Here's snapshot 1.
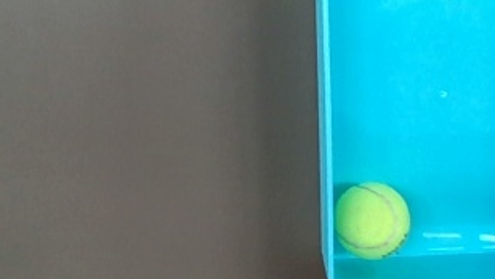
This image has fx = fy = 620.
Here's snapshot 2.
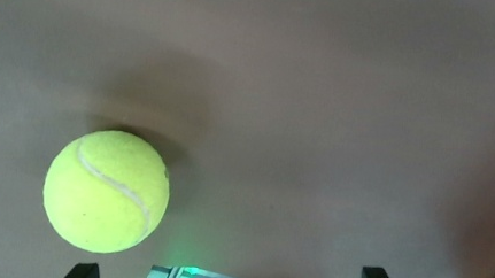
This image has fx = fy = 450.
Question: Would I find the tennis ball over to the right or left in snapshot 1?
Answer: right

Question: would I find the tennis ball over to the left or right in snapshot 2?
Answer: left

